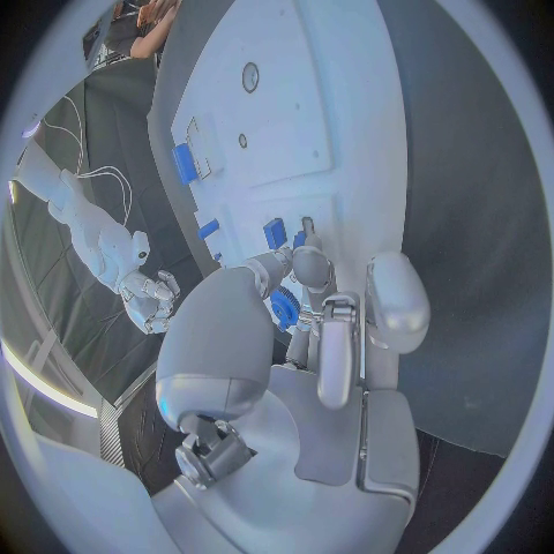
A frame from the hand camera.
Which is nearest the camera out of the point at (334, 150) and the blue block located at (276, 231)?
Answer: the point at (334, 150)
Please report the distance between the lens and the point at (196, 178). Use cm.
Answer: 24.9 centimeters
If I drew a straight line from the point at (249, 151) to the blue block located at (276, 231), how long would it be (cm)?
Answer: 7.1 centimeters
